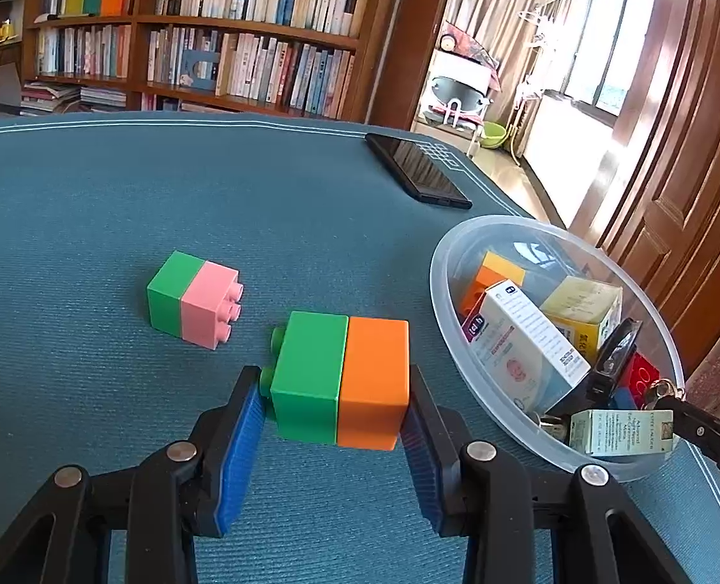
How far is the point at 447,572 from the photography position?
136mm

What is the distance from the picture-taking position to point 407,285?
27.4cm

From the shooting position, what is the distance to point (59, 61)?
1.09m

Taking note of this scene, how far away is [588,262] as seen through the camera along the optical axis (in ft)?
1.01

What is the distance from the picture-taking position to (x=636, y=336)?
215mm

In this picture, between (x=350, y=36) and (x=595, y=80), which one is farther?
(x=595, y=80)

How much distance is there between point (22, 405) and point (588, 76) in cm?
399.3

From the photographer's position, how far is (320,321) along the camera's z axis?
0.12 metres

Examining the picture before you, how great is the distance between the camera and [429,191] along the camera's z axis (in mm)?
391

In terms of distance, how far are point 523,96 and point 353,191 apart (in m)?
4.42

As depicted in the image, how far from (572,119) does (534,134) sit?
87.5 cm

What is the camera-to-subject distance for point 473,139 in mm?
2966

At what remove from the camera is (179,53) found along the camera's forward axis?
1023 millimetres

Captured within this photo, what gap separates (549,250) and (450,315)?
0.535 ft

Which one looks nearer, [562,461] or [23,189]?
[562,461]

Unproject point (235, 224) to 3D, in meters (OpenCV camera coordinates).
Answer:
(-0.091, -0.049, 0.275)

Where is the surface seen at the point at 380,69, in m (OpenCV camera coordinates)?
(0.075, -0.692, 1.083)

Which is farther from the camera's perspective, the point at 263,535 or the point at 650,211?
the point at 650,211

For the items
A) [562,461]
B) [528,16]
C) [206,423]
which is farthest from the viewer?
[528,16]

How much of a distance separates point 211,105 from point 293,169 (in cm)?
94.4

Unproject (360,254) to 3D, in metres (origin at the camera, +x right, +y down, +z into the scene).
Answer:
(0.001, -0.027, 0.287)

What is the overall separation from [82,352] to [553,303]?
0.27 m

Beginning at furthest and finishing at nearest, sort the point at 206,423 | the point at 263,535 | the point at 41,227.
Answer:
the point at 41,227 → the point at 263,535 → the point at 206,423
